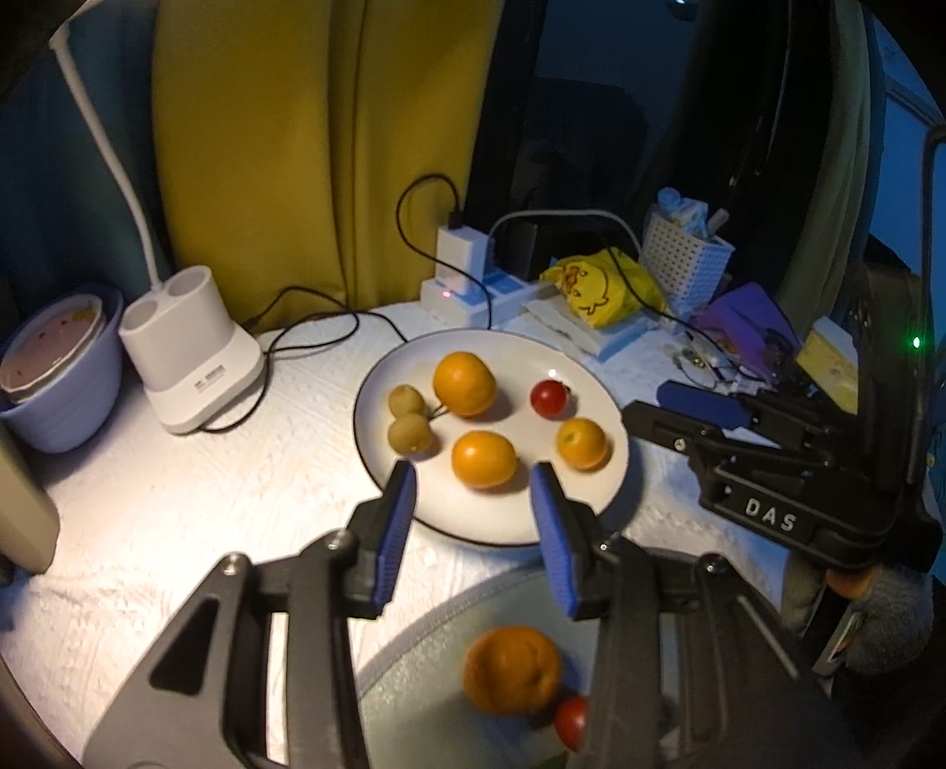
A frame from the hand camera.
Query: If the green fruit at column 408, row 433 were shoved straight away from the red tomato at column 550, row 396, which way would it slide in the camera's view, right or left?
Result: left
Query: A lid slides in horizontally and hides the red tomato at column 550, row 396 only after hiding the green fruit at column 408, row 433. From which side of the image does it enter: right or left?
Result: left
